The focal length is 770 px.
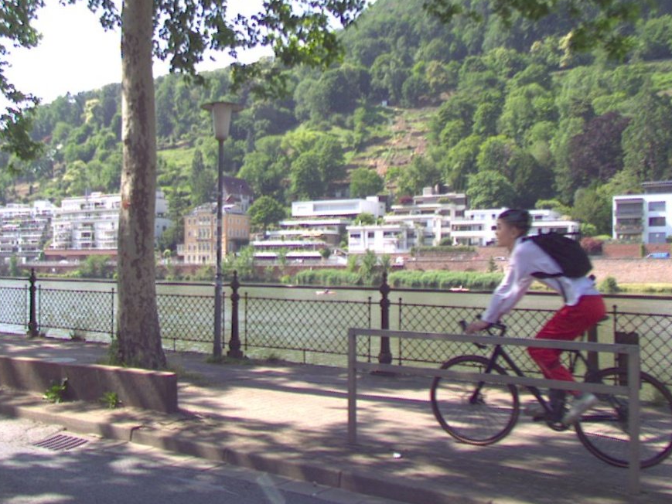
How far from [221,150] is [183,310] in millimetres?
2665

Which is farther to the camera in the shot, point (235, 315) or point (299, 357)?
point (235, 315)

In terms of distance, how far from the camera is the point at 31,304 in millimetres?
14024

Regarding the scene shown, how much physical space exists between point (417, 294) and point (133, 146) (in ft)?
13.0

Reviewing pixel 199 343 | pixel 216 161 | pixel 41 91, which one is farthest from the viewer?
pixel 41 91

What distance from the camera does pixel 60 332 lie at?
13532 millimetres

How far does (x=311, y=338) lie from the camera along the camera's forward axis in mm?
10887

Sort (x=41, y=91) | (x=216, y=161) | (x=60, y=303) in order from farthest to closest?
(x=41, y=91) → (x=60, y=303) → (x=216, y=161)

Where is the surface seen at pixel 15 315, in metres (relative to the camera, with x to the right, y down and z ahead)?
(-6.28, 1.22, 14.39)

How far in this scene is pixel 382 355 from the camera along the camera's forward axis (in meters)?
10.8

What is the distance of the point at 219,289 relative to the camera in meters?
11.1

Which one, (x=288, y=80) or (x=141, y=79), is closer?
(x=141, y=79)

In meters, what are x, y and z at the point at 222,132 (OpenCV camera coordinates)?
(-1.67, -1.70, 11.20)

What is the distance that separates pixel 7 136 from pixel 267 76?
33.0 ft

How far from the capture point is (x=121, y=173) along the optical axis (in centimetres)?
935

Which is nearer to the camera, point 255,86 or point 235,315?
point 235,315

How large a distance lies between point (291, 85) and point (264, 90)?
1.65 feet

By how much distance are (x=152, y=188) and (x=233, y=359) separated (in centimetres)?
252

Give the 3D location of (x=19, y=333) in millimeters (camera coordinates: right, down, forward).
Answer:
(-5706, 1443, 13270)

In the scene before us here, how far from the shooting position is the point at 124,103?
9.30 metres

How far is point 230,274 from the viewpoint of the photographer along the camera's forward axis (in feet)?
37.8

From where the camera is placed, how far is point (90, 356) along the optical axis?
9742 millimetres

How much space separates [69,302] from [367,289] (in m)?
6.21
